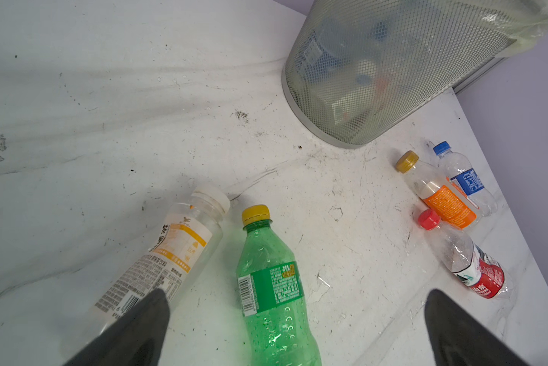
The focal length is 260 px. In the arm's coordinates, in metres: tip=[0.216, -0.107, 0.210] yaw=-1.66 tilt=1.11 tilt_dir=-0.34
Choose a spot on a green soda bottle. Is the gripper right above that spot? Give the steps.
Green soda bottle: at (287, 356)
Going straight down, the gripper lands at: (201, 329)
Error right in the image ≈ 0.064 m
Error up in the image ≈ -0.019 m
Image right, in the arm's axes = (cos(yaw), sin(yaw)) = (cos(-1.66), sin(-1.66)) = (-0.089, -0.996)
Image up, in the arm's axes = (-sin(yaw), cos(yaw)) = (0.996, -0.089)
Move = error right × image right + error up × image up = 0.064 × (-0.089, -0.996) + (-0.019) × (0.996, -0.089) = (-0.025, -0.062) m
Target = tip + move = (0.216, -0.107) + (-0.025, -0.062) = (0.191, -0.169) m
Distance to move = √((-0.025)² + (-0.062)²) = 0.067 m
Lined up (within 0.02 m)? 0.067 ≥ 0.02, so no
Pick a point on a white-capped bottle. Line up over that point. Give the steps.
White-capped bottle: at (168, 268)
Going straight down, the gripper lands at: (201, 329)
Error right in the image ≈ -0.042 m
Error up in the image ≈ 0.035 m
Image right, in the arm's axes = (cos(yaw), sin(yaw)) = (cos(-1.66), sin(-1.66)) = (-0.089, -0.996)
Image up, in the arm's axes = (-sin(yaw), cos(yaw)) = (0.996, -0.089)
Move = error right × image right + error up × image up = -0.042 × (-0.089, -0.996) + 0.035 × (0.996, -0.089) = (0.039, 0.039) m
Target = tip + move = (0.216, -0.107) + (0.039, 0.039) = (0.255, -0.068) m
Distance to move = √(0.039² + 0.039²) = 0.055 m
Lined up before moving (within 0.02 m)? 0.055 ≥ 0.02, so no
